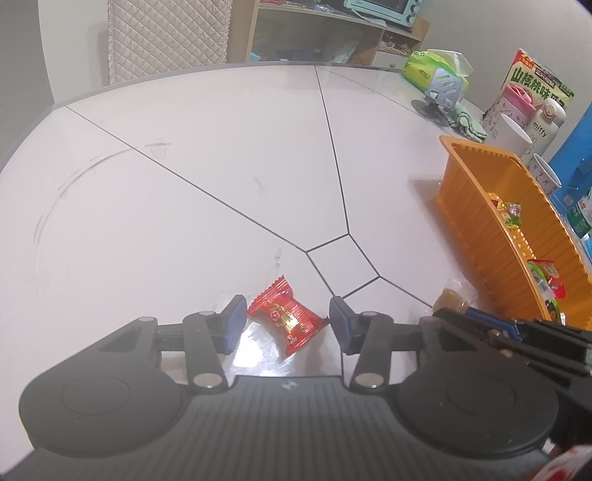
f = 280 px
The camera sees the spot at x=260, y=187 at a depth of twenty-four centimetres.
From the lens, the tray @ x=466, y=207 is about twenty-four centimetres away.
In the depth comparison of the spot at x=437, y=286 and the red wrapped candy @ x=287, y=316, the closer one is the red wrapped candy @ x=287, y=316.
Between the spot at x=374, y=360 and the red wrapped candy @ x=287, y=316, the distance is ten centimetres.
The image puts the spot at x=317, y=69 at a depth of forty-five centimetres.
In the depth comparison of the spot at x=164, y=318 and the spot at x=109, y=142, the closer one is the spot at x=164, y=318.
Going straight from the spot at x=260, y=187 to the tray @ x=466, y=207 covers twenty-one centimetres.
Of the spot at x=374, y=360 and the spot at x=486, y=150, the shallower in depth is the spot at x=374, y=360.
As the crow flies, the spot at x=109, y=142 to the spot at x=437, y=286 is thirty-six centimetres.
